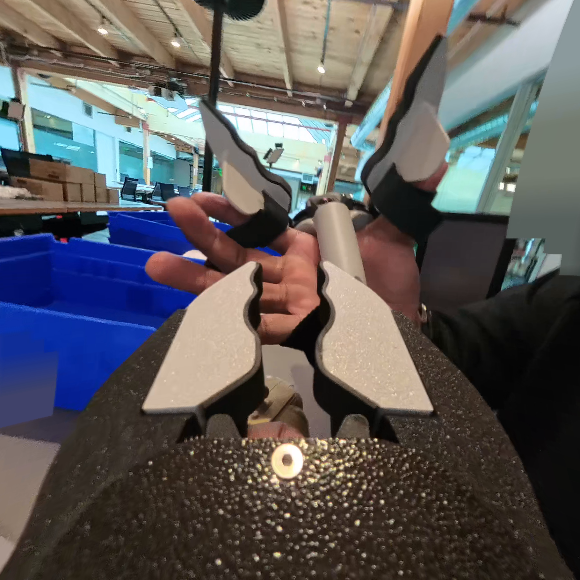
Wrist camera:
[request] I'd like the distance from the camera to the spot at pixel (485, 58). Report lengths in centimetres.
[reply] 273.6
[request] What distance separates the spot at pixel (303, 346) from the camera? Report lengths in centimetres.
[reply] 16.2
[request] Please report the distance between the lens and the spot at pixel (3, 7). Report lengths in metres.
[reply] 4.214
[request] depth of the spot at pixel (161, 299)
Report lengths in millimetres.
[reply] 396
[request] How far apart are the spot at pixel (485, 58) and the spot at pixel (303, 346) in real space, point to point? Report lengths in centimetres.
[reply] 419.8
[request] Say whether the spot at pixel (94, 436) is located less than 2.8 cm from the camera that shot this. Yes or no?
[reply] No.
